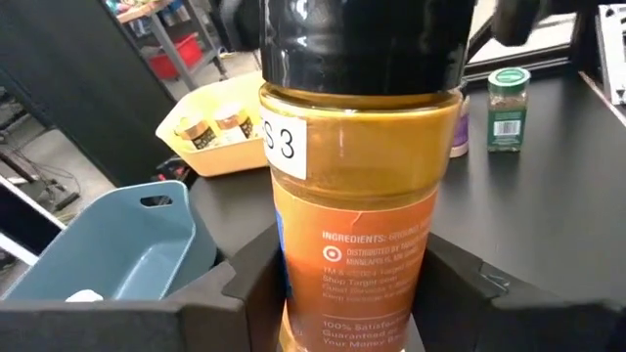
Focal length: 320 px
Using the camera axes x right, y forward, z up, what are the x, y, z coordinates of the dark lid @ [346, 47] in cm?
(0.5, 5.3, 2.2)
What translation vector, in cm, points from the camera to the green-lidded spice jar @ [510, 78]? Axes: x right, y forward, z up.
(24.1, 39.0, 12.5)
